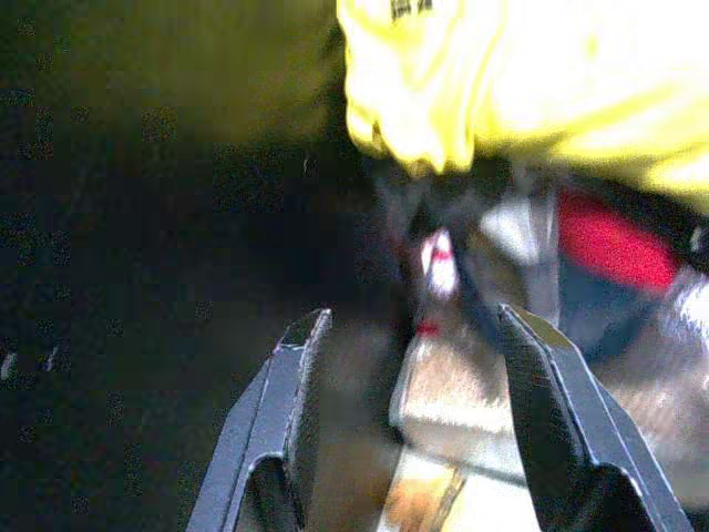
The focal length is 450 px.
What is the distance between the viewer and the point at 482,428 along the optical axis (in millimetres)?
479

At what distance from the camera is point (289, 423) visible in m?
0.074

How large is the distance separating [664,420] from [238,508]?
515 millimetres

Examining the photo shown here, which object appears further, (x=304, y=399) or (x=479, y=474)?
(x=479, y=474)

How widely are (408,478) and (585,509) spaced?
0.682m

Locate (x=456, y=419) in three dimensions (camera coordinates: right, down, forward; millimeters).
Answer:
(109, 167, 490)

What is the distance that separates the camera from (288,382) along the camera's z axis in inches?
3.19

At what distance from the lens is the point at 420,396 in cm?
51.1

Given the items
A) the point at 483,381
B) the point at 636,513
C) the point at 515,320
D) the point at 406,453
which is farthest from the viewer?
the point at 406,453

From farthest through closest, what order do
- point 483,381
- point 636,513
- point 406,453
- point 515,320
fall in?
point 406,453
point 483,381
point 515,320
point 636,513

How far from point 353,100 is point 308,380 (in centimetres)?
20.8

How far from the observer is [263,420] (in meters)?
0.074

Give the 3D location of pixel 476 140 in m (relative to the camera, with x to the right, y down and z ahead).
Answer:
(0.061, -0.065, 0.230)

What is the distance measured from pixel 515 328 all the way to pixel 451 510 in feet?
2.190

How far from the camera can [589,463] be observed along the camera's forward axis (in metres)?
0.066

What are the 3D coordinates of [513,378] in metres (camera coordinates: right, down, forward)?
(0.034, 0.025, 0.099)

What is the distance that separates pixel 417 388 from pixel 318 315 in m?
0.441

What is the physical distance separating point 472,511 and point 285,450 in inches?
27.48

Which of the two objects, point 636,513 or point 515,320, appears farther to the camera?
point 515,320

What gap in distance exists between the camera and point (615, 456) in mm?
66

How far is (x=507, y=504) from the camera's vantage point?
0.650m

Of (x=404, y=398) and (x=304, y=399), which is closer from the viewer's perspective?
(x=304, y=399)

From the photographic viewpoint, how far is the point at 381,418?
55.8 cm
